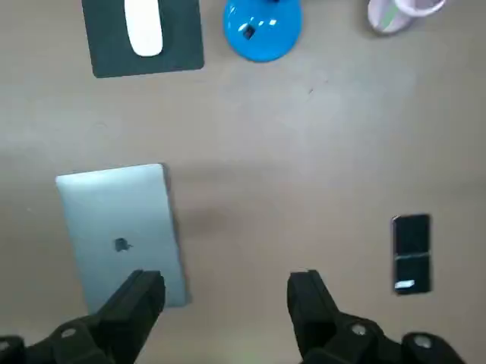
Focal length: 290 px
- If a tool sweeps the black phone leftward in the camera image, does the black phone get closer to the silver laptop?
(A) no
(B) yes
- (B)
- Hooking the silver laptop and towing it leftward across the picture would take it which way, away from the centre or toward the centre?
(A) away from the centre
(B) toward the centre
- (A)
